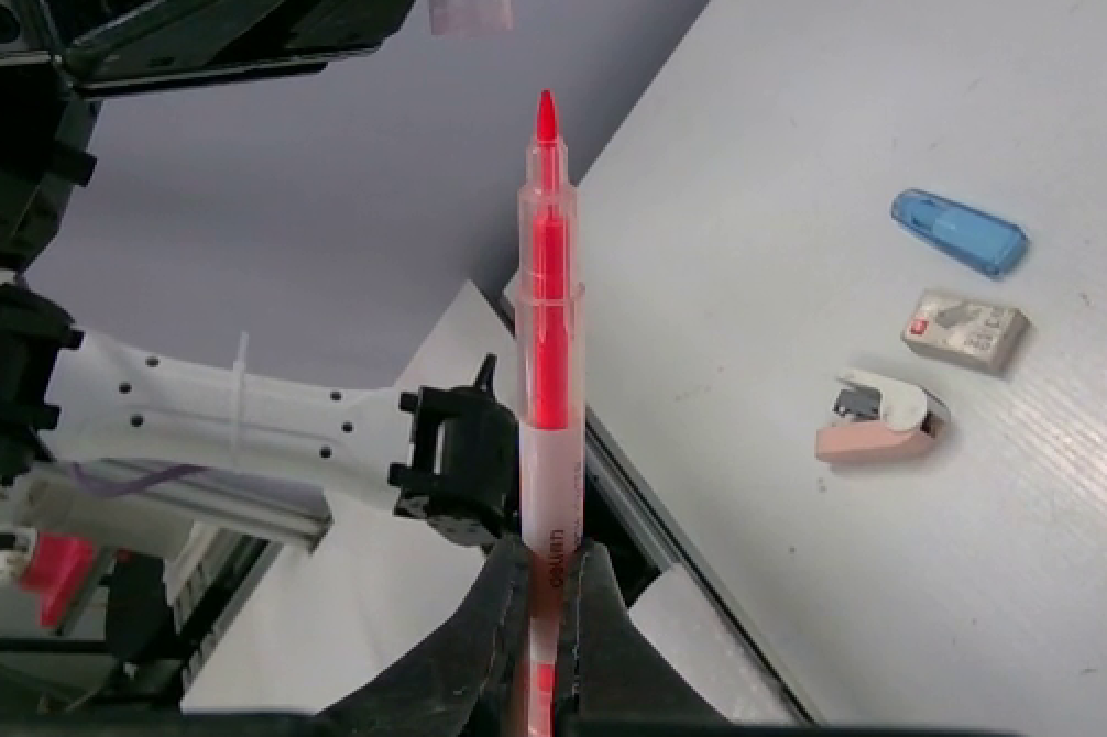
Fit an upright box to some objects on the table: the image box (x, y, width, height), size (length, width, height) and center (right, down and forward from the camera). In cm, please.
- white eraser: [902, 290, 126, 84], [5.3, 3.4, 1.6], [21.3, -1.8, 44.2] cm
- pink stapler: [816, 370, 135, 94], [6.3, 4.5, 2.7], [17.4, 2.7, 45.1] cm

